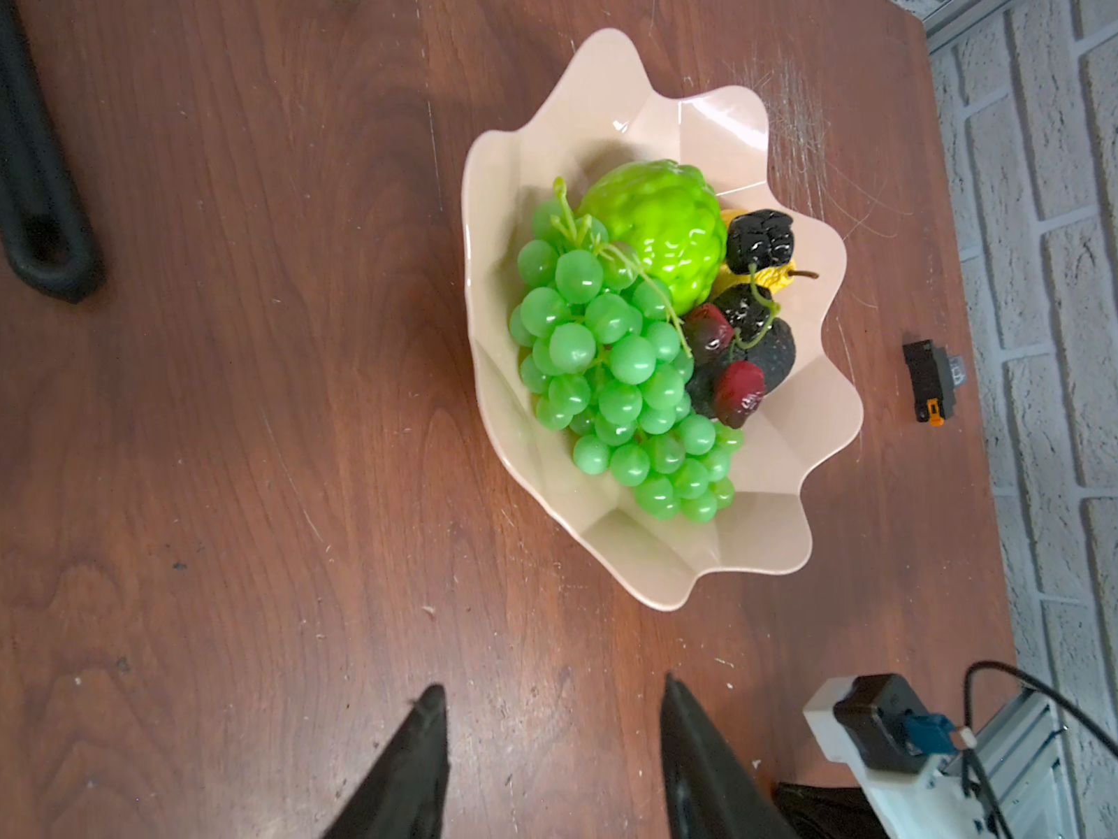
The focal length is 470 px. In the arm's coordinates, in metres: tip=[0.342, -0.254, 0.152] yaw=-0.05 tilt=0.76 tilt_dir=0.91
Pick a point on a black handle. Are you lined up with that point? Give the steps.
Black handle: at (49, 240)
Spot straight below the gripper: (406, 597)
Gap right in the picture ≈ -0.124 m
Gap up in the picture ≈ 0.122 m
Picture right, in the arm's axes = (cos(yaw), sin(yaw)) = (cos(-0.05), sin(-0.05)) = (0.999, -0.050)
Picture up, in the arm's axes = (-sin(yaw), cos(yaw)) = (0.050, 0.999)
Move = gap right × picture right + gap up × picture up = -0.124 × (0.999, -0.050) + 0.122 × (0.050, 0.999) = (-0.118, 0.128) m
New position = tip + move = (0.342, -0.254) + (-0.118, 0.128) = (0.224, -0.126) m
Length of the move = √((-0.118)² + 0.128²) = 0.174 m
Lined up (within 0.02 m)? 0.174 ≥ 0.02, so no
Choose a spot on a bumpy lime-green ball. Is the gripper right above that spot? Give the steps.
Bumpy lime-green ball: at (655, 202)
Spot straight below the gripper: (406, 597)
Gap right in the picture ≈ 0.081 m
Gap up in the picture ≈ 0.158 m
Picture right, in the arm's axes = (cos(yaw), sin(yaw)) = (cos(-0.05), sin(-0.05)) = (0.999, -0.050)
Picture up, in the arm's axes = (-sin(yaw), cos(yaw)) = (0.050, 0.999)
Move = gap right × picture right + gap up × picture up = 0.081 × (0.999, -0.050) + 0.158 × (0.050, 0.999) = (0.089, 0.154) m
New position = tip + move = (0.342, -0.254) + (0.089, 0.154) = (0.431, -0.100) m
Length of the move = √(0.089² + 0.154²) = 0.178 m
Lined up (within 0.02 m)? 0.178 ≥ 0.02, so no
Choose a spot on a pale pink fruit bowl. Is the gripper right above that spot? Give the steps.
Pale pink fruit bowl: at (603, 120)
Spot straight below the gripper: (406, 597)
Gap right in the picture ≈ 0.074 m
Gap up in the picture ≈ 0.212 m
Picture right, in the arm's axes = (cos(yaw), sin(yaw)) = (cos(-0.05), sin(-0.05)) = (0.999, -0.050)
Picture up, in the arm's axes = (-sin(yaw), cos(yaw)) = (0.050, 0.999)
Move = gap right × picture right + gap up × picture up = 0.074 × (0.999, -0.050) + 0.212 × (0.050, 0.999) = (0.085, 0.208) m
New position = tip + move = (0.342, -0.254) + (0.085, 0.208) = (0.427, -0.046) m
Length of the move = √(0.085² + 0.208²) = 0.225 m
Lined up (within 0.02 m)? 0.225 ≥ 0.02, so no
